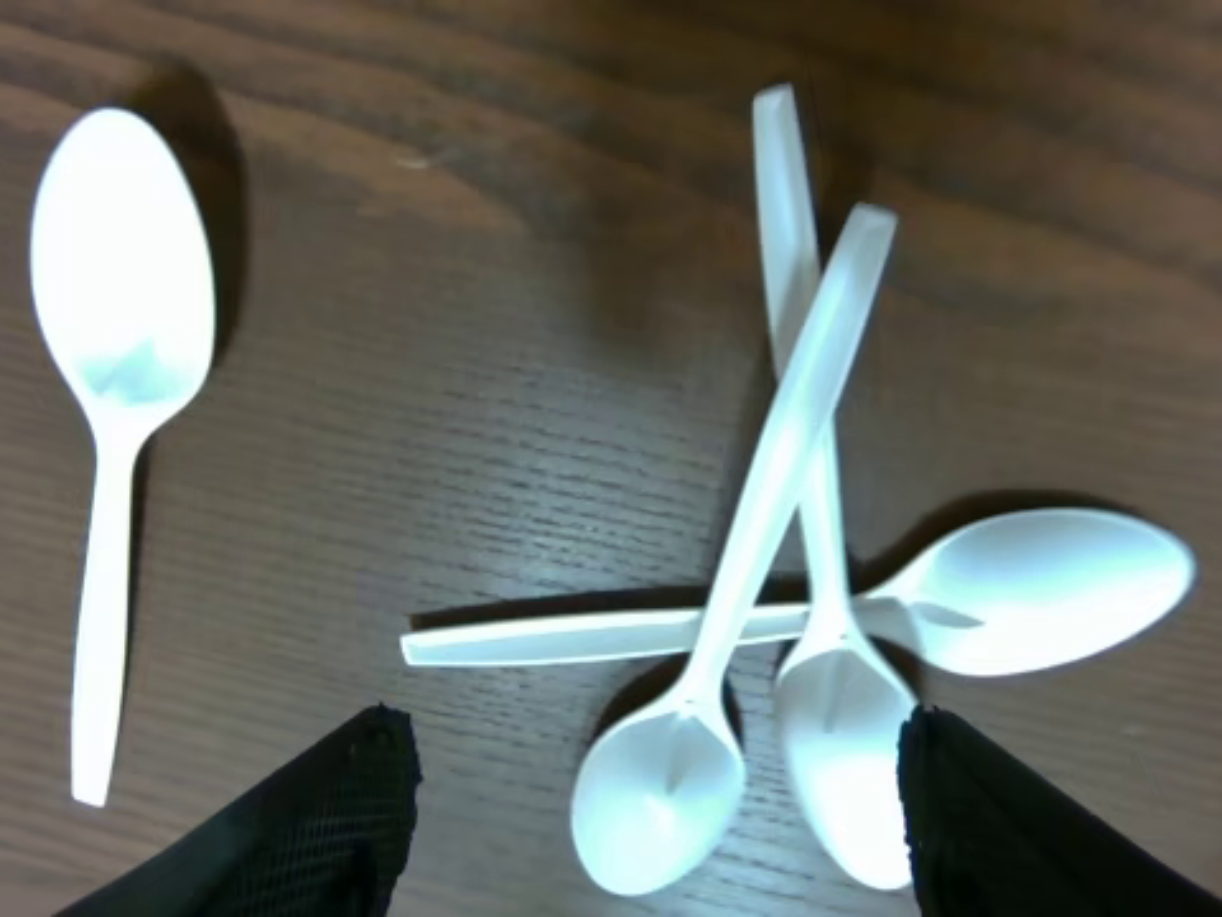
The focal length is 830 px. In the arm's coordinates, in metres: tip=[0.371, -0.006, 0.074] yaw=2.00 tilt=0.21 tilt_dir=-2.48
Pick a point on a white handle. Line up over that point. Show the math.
White handle: pixel (100, 620)
Where the gripper would land: (663, 520)
Gap right in the picture ≈ -0.132 m
Gap up in the picture ≈ -0.029 m
Picture right, in the arm's axes = (cos(yaw), sin(yaw)) = (cos(2.00), sin(2.00)) = (-0.416, 0.909)
Picture up, in the arm's axes = (-sin(yaw), cos(yaw)) = (-0.909, -0.416)
Move = gap right × picture right + gap up × picture up = -0.132 × (-0.416, 0.909) + (-0.029) × (-0.909, -0.416) = (0.081, -0.108) m
New position = tip + move = (0.371, -0.006) + (0.081, -0.108) = (0.452, -0.114) m
Length of the move = √(0.081² + (-0.108)²) = 0.135 m
Lined up to begin with (within 0.02 m)? 0.135 ≥ 0.02, so no
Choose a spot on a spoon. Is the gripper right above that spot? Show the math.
Spoon: pixel (118, 233)
Where the gripper would land: (663, 520)
Gap right in the picture ≈ -0.103 m
Gap up in the picture ≈ 0.059 m
Picture right, in the arm's axes = (cos(yaw), sin(yaw)) = (cos(2.00), sin(2.00)) = (-0.416, 0.909)
Picture up, in the arm's axes = (-sin(yaw), cos(yaw)) = (-0.909, -0.416)
Move = gap right × picture right + gap up × picture up = -0.103 × (-0.416, 0.909) + 0.059 × (-0.909, -0.416) = (-0.011, -0.118) m
New position = tip + move = (0.371, -0.006) + (-0.011, -0.118) = (0.360, -0.124) m
Length of the move = √((-0.011)² + (-0.118)²) = 0.119 m
Lined up (within 0.02 m)? 0.119 ≥ 0.02, so no
